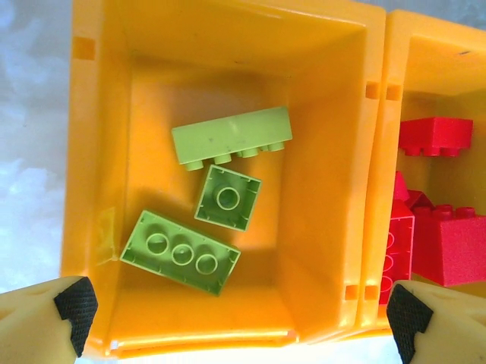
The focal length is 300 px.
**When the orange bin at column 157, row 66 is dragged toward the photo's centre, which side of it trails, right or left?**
left

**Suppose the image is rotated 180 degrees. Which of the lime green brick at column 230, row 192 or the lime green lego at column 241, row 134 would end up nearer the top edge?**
the lime green brick

